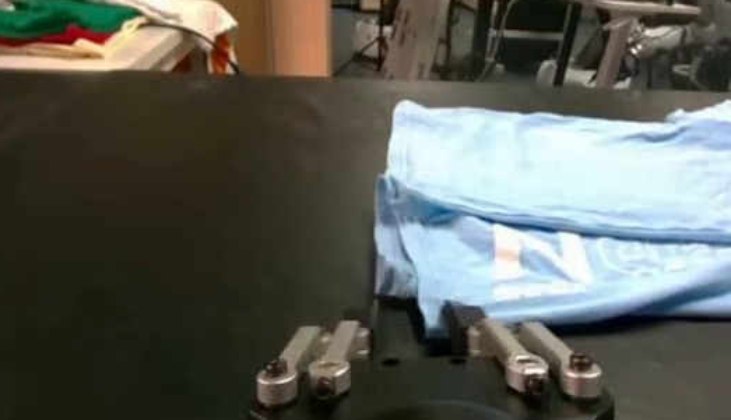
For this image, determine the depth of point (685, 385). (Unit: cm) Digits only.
20.1
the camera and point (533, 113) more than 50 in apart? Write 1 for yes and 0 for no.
0
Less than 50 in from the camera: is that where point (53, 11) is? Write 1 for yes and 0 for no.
1
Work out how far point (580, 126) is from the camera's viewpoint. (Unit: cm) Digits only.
45.0
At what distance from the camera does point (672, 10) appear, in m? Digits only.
1.423
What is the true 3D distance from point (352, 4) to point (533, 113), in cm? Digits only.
521.2
